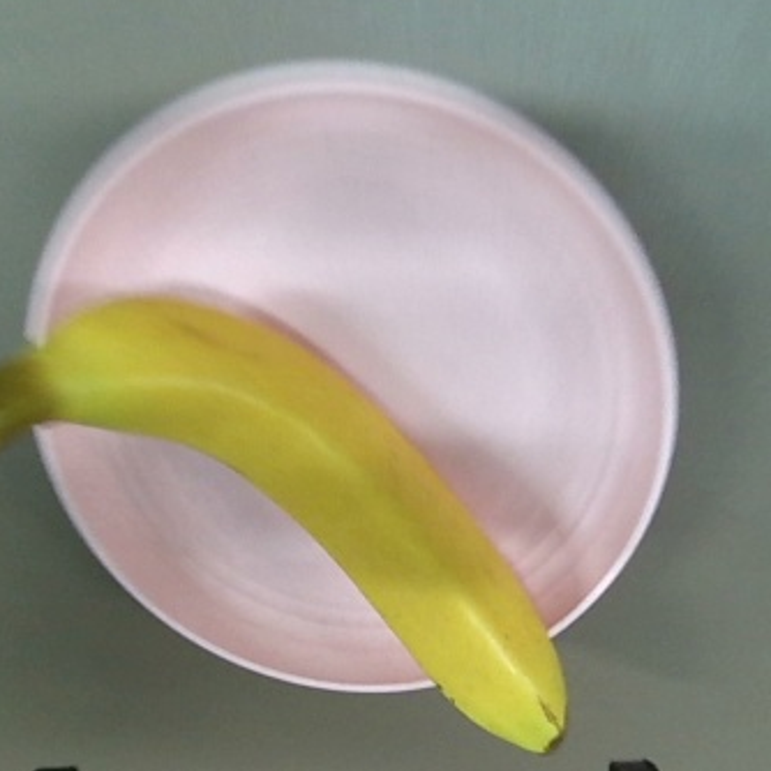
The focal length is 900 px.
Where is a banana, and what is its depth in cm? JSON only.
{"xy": [208, 379], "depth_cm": 23.9}
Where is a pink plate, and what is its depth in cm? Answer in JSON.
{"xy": [368, 206], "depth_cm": 26.4}
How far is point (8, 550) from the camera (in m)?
0.332
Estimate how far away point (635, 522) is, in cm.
28.0
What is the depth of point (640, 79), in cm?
25.0
